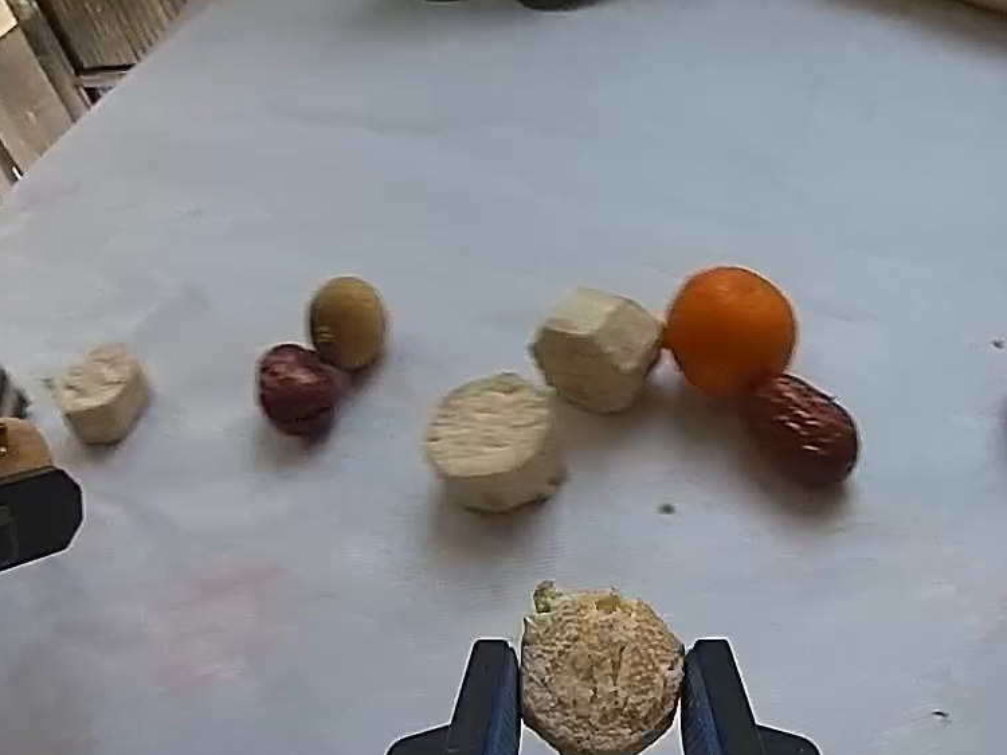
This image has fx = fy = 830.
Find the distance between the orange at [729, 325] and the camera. Roughly 18.2 cm from the viewpoint.
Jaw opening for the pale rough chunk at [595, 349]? Around 2.7 cm across.
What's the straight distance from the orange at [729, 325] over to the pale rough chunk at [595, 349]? The distance is about 3.1 cm.
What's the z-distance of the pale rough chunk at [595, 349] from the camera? It's 18.9 cm away.
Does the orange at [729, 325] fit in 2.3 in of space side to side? Yes.
